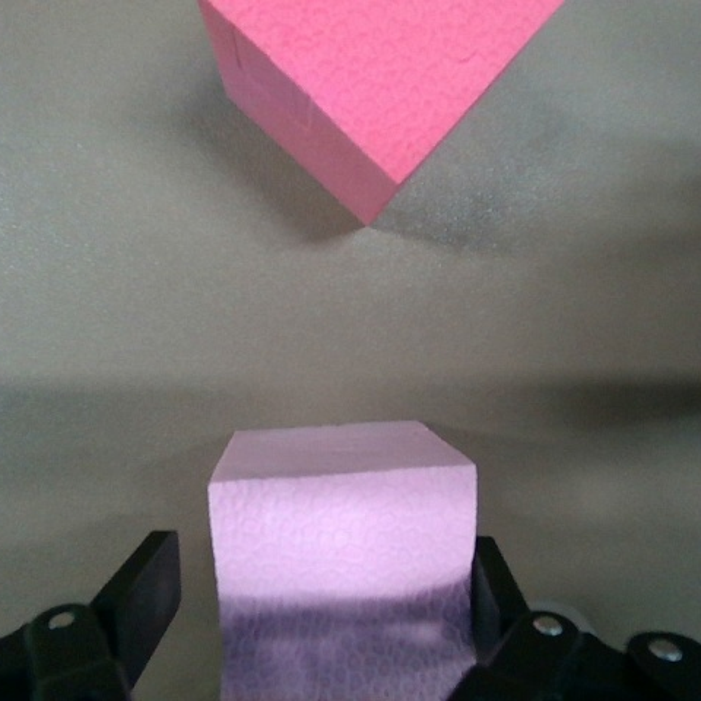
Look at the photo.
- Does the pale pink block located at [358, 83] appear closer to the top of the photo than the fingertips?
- yes
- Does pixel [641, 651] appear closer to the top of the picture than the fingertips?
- no
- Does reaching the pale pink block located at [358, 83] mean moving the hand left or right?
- right
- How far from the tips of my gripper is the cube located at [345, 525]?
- 4.7cm
